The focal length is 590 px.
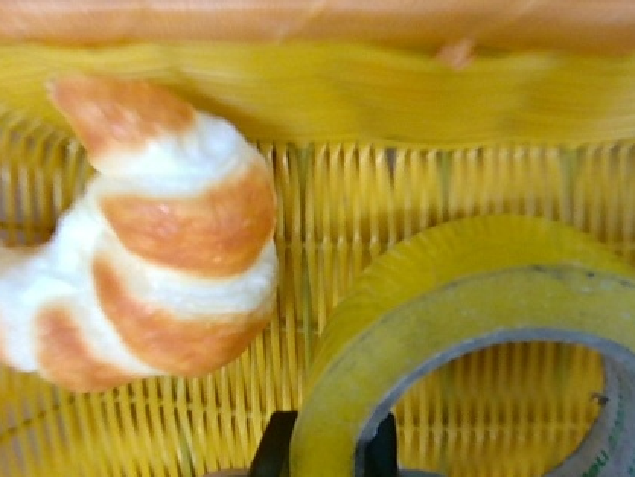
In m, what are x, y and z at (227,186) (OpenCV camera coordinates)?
(-0.023, -0.013, 0.155)

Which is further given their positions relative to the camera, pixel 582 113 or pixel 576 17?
pixel 582 113

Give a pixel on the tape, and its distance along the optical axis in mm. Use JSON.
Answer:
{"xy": [532, 276], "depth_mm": 122}

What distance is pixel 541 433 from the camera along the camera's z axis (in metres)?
0.212

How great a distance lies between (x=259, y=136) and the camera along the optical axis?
0.629 feet

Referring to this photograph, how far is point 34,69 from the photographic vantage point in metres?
0.154

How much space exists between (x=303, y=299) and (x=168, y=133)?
3.22 inches

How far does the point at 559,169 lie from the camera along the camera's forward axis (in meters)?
0.189

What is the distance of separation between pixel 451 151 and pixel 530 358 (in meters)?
0.080

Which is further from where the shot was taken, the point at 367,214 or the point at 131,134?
the point at 367,214

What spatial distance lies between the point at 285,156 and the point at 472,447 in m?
0.127

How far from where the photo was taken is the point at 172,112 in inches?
5.97

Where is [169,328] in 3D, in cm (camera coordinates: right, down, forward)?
(-4.0, 2.5, 16.4)

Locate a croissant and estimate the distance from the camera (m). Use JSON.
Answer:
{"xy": [142, 241], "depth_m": 0.156}

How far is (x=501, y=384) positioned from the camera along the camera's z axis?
209 mm

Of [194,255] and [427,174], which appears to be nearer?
[194,255]

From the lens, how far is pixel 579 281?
12.1cm

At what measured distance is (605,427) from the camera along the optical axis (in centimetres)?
18.0

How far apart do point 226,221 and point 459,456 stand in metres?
0.131
